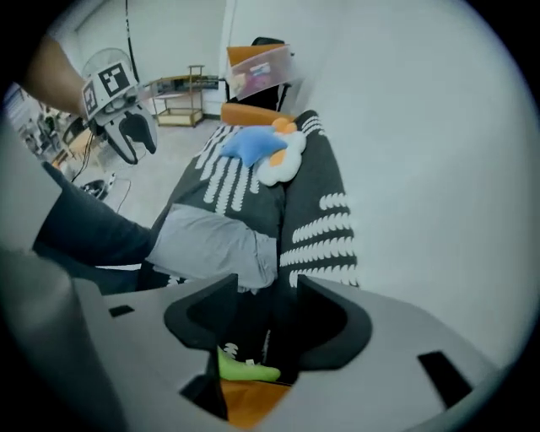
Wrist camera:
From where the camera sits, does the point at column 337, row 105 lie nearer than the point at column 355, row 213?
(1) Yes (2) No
(2) No
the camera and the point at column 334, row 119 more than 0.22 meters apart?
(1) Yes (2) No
(1) Yes
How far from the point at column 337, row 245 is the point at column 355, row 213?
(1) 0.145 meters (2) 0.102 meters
(2) 0.102 meters
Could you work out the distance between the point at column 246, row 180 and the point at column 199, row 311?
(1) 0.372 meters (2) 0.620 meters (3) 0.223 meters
(2) 0.620 meters
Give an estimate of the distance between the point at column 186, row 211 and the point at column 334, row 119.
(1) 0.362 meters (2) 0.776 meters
(2) 0.776 meters
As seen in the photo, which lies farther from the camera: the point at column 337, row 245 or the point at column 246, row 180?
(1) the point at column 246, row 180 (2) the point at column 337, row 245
(1) the point at column 246, row 180
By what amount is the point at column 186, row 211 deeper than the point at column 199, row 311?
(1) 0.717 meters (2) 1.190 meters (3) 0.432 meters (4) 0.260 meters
(3) 0.432 meters
